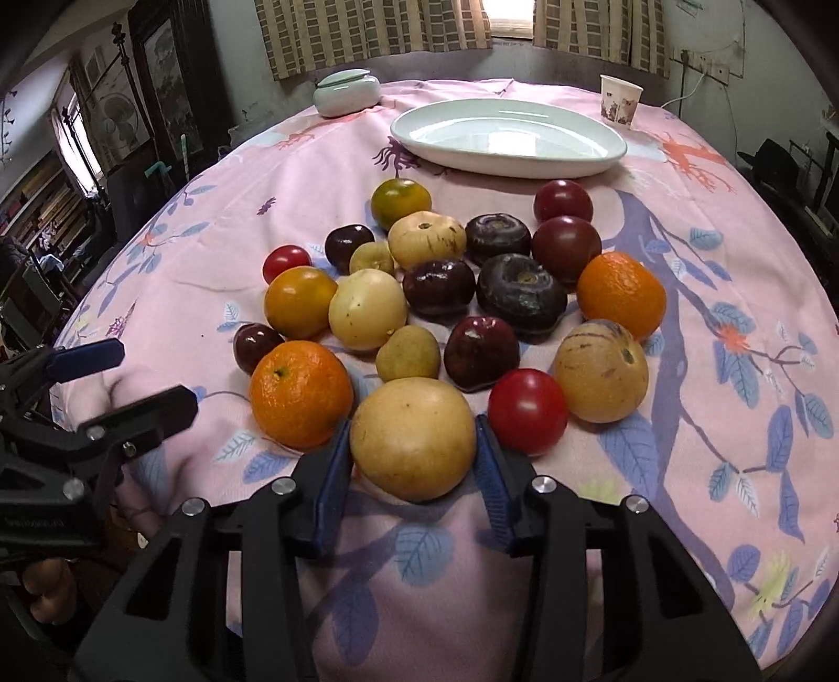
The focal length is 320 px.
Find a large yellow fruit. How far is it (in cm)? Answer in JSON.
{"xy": [412, 432], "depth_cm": 9.6}
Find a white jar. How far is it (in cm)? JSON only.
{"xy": [342, 93], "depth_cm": 46.8}
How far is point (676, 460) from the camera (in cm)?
9.9
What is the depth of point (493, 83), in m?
0.526
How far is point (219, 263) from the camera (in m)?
0.236
